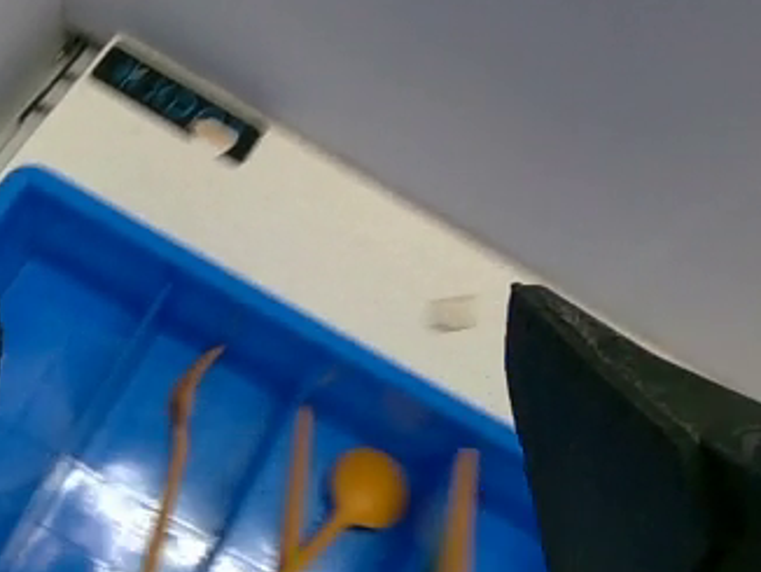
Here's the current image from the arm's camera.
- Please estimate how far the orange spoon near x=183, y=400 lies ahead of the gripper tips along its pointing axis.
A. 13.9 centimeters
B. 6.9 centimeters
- A
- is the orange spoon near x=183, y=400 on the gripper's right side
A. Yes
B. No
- B
